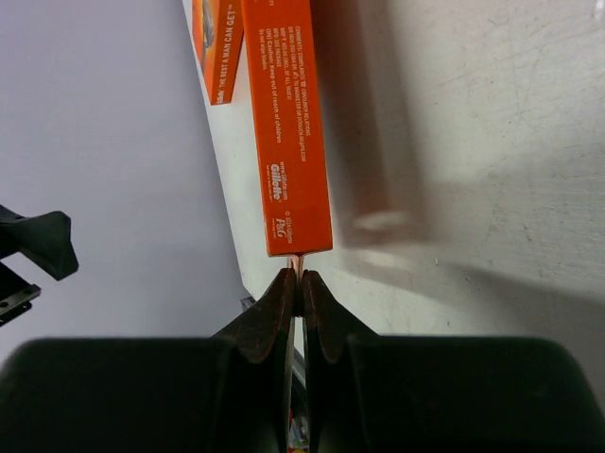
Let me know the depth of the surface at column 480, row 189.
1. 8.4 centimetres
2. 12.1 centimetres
2.
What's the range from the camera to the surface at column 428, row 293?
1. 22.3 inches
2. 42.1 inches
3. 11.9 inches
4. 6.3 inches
4.
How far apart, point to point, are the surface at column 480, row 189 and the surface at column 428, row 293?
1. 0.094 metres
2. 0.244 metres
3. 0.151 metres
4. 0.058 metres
4.
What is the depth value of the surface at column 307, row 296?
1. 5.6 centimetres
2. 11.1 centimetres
2.
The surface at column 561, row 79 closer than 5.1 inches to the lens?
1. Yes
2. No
1.
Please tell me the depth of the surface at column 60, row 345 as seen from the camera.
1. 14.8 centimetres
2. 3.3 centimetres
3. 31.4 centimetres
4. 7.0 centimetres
2.
